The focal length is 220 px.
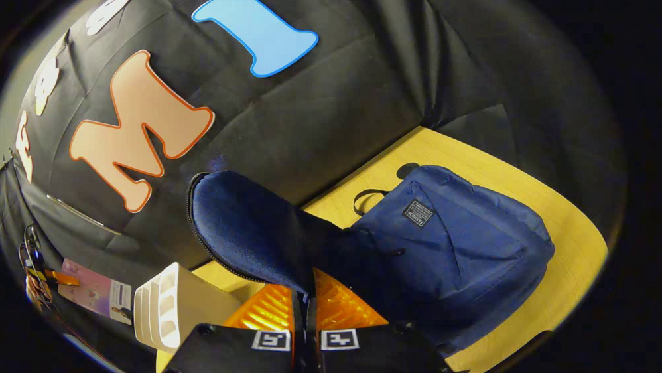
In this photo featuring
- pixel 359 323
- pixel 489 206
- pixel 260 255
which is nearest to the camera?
pixel 359 323

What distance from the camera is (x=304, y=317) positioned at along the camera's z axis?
0.085 m

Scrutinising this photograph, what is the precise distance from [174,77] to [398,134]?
0.569 m

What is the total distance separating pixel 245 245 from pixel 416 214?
9.76 inches

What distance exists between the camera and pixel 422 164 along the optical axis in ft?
1.449

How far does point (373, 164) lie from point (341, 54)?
31.9 cm

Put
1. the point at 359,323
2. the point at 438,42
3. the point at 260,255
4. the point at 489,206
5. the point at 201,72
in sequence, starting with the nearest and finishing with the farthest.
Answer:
the point at 359,323, the point at 260,255, the point at 489,206, the point at 201,72, the point at 438,42

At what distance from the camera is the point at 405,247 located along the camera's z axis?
25.7 centimetres

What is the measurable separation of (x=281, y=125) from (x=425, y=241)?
1.180 ft

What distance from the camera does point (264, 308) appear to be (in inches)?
3.40

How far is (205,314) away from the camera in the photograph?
0.921 ft

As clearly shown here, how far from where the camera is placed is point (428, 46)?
39.5 cm

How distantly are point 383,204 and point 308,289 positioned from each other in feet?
0.799

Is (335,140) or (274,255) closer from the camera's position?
(274,255)

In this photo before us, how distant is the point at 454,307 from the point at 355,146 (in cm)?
44.1

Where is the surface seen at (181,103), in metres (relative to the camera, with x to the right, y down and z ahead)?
(-0.298, -0.192, 0.326)

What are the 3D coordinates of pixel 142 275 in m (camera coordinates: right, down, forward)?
(-0.817, 0.469, 0.593)

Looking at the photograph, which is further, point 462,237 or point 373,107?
point 373,107

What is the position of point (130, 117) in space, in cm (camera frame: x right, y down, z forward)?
(-43.5, -17.3, 29.0)

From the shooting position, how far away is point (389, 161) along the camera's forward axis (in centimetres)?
52.1

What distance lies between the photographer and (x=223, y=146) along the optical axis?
0.403m

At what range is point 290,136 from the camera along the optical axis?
44.1 cm
